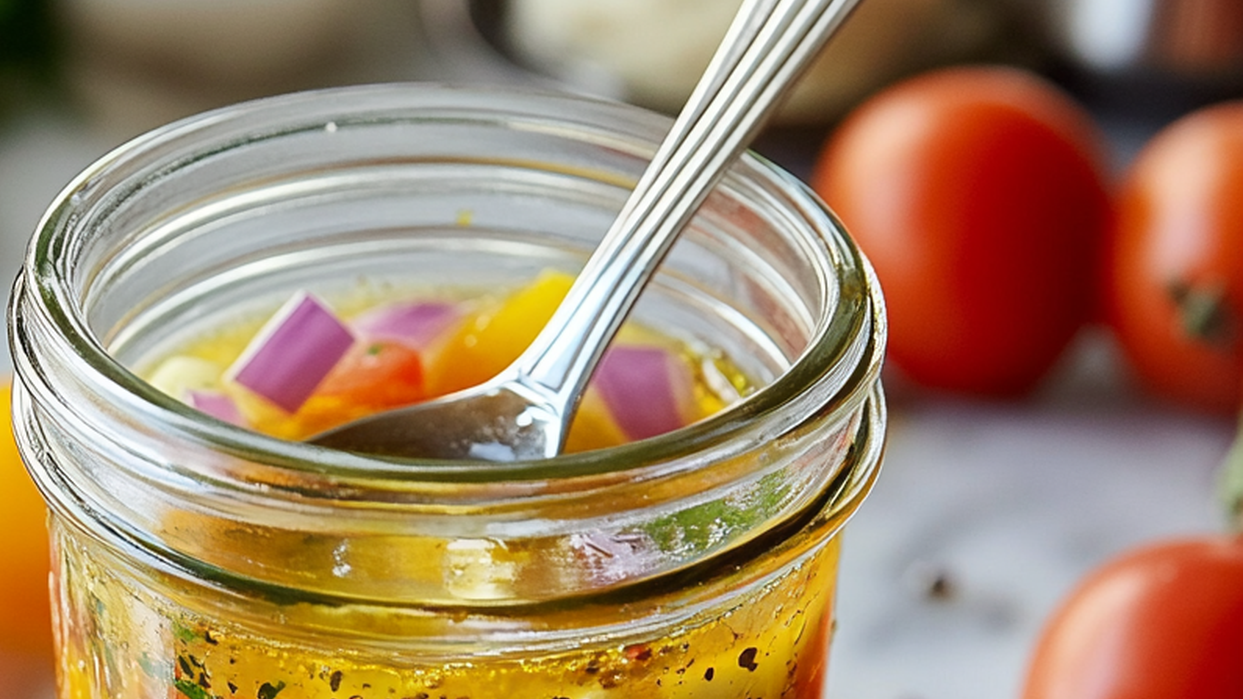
Prompt: Can you tell me whether the whole red tomato @ (973,222) or the diced red onion @ (293,354) is closer to the camera?
Response: the diced red onion

Prompt: What distance separates pixel (907,235) from the camera?
Response: approx. 18.9 inches

Prompt: Roughly how far is the whole red tomato @ (973,222) from the diced red onion @ (293,354) in the actual scene?
Response: approx. 7.0 inches

Prompt: Is pixel (851,688) less than 9 inches away from where the picture was taken? True or false?
Response: false

Prompt: Which is at a greater distance from the camera, pixel (729,360) or pixel (693,25)?
Response: pixel (693,25)

Prompt: How far apart are pixel (907,235) and pixel (851,688) in real space, point to point?
Response: approx. 3.3 inches

